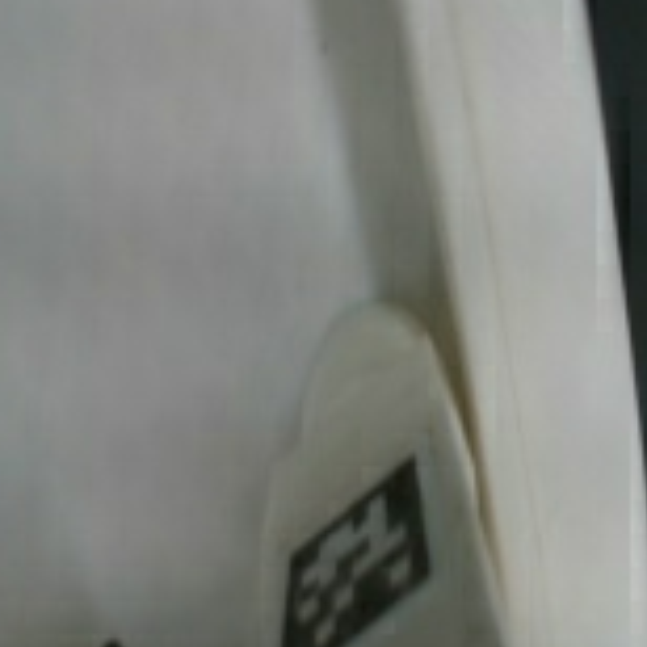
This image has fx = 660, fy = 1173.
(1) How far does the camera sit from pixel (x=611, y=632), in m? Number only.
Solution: 0.127
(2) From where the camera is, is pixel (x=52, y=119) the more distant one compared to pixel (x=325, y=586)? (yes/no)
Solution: yes
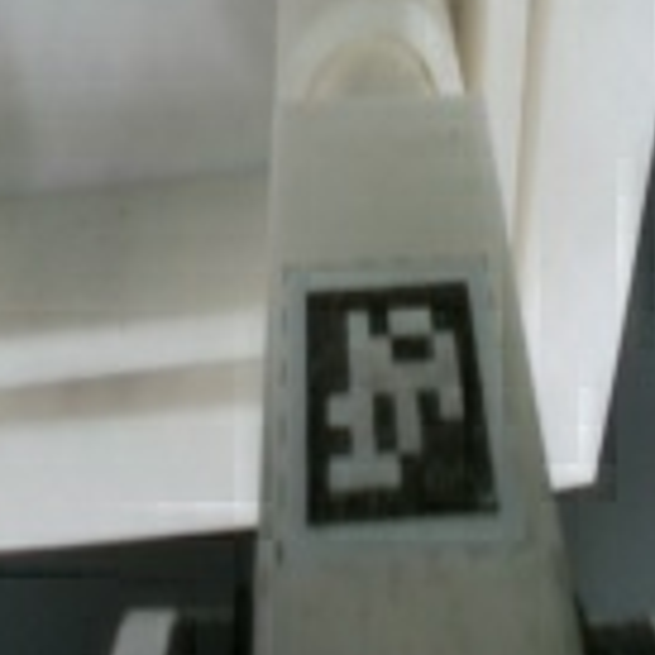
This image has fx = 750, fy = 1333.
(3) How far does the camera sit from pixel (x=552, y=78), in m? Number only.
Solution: 0.127
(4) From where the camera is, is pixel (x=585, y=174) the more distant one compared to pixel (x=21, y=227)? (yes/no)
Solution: no
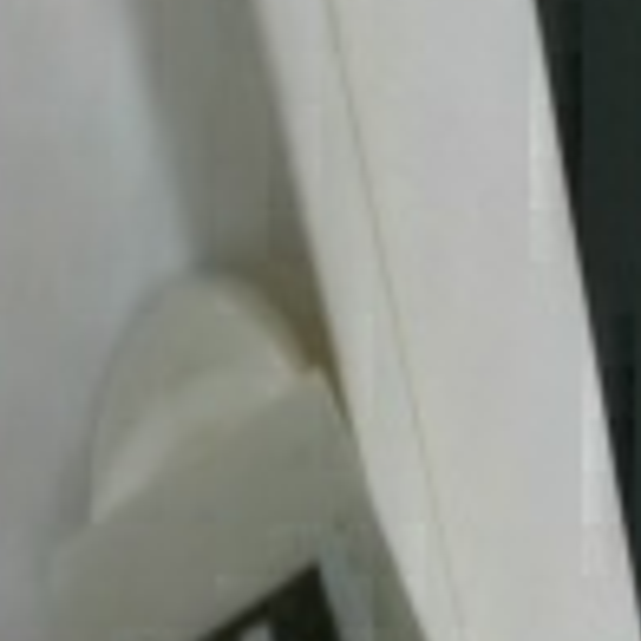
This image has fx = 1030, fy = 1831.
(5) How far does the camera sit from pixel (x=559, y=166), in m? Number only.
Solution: 0.120
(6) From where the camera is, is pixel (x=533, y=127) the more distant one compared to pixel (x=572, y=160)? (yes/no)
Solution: no
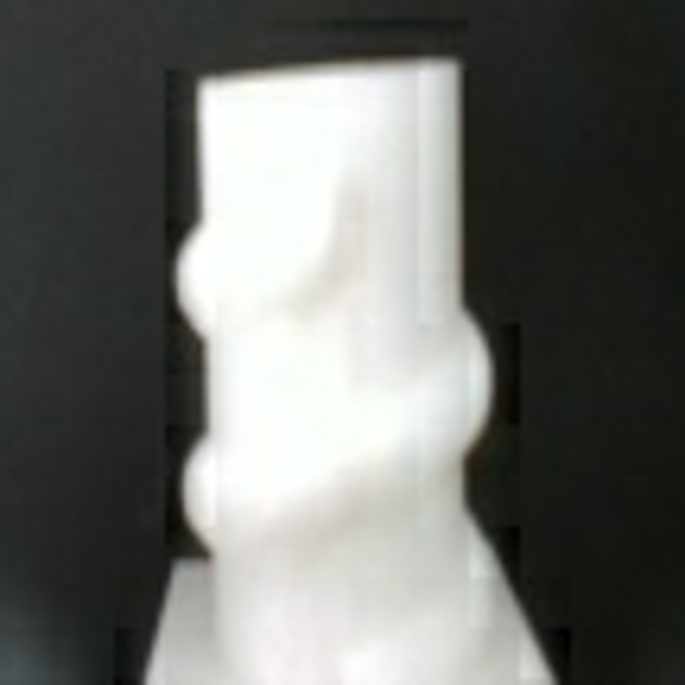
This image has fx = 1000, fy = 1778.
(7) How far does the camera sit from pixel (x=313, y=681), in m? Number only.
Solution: 0.069
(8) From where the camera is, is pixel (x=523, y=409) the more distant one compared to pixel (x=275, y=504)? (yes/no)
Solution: yes
